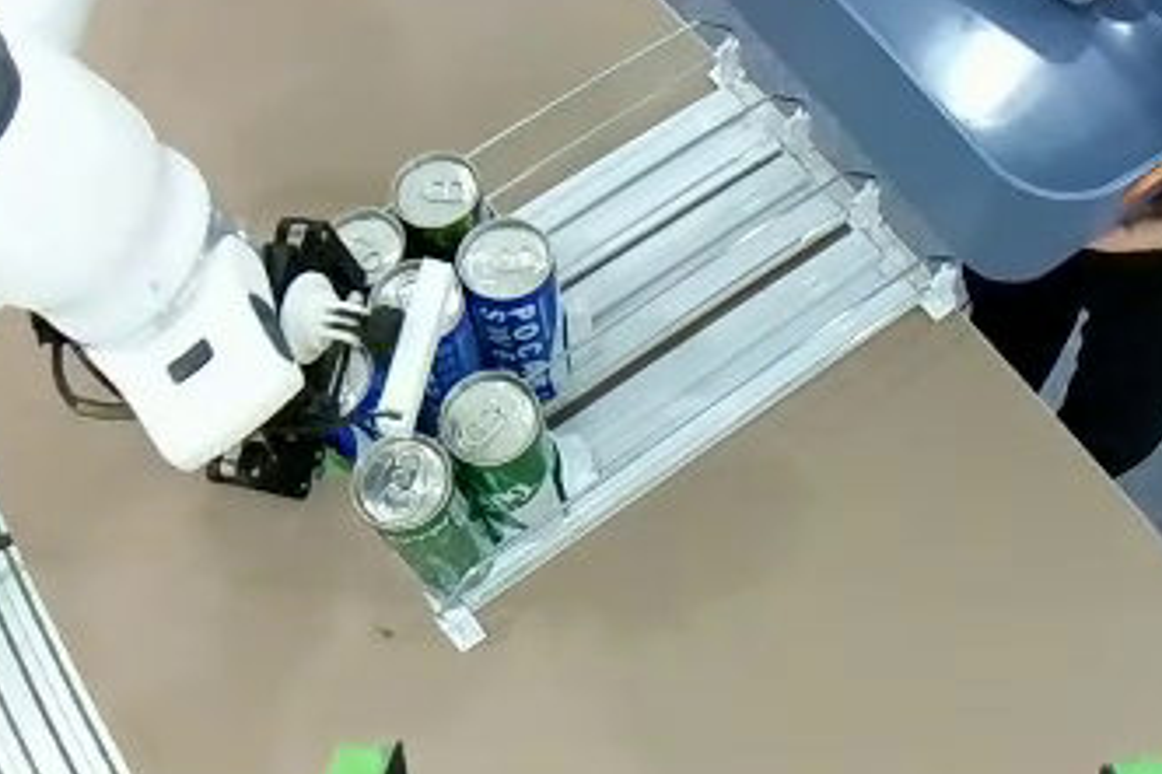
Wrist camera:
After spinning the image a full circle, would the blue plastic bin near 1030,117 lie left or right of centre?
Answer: right
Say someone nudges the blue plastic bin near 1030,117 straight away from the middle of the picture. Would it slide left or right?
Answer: right
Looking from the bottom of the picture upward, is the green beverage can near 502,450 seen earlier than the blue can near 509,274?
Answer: yes
